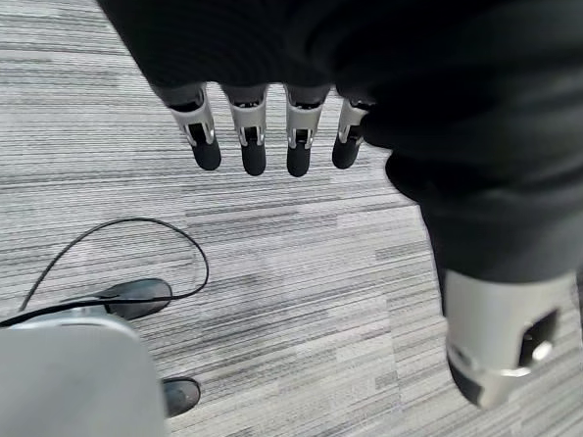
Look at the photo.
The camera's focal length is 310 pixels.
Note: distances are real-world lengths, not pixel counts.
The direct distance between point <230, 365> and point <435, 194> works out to 68 centimetres.
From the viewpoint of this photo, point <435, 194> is 7 centimetres away.
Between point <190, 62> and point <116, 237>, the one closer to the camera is point <190, 62>.
